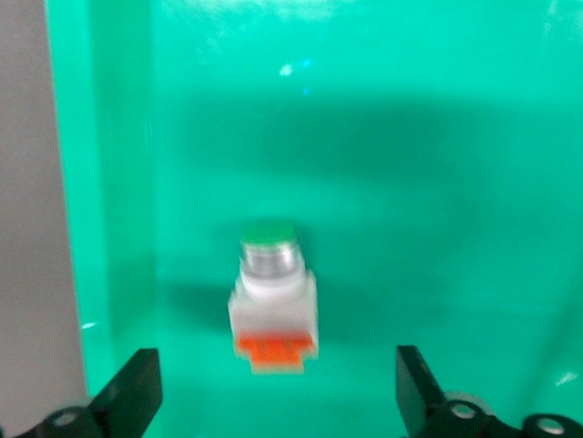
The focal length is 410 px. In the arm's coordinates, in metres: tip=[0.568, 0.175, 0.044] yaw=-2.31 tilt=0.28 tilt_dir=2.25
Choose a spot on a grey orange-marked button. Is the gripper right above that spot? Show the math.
Grey orange-marked button: at (273, 295)
Spot straight below the gripper: (284, 343)
Offset right in the image ≈ -0.004 m
Offset up in the image ≈ 0.024 m
Image right, in the arm's axes = (cos(yaw), sin(yaw)) = (cos(-2.31), sin(-2.31)) = (-0.674, -0.739)
Image up, in the arm's axes = (-sin(yaw), cos(yaw)) = (0.739, -0.674)
Move = offset right × image right + offset up × image up = -0.004 × (-0.674, -0.739) + 0.024 × (0.739, -0.674) = (0.020, -0.013) m
Target = tip + move = (0.568, 0.175) + (0.020, -0.013) = (0.588, 0.162) m
Length of the move = √(0.020² + (-0.013)²) = 0.024 m
Lined up (within 0.02 m)? 0.024 ≥ 0.02, so no
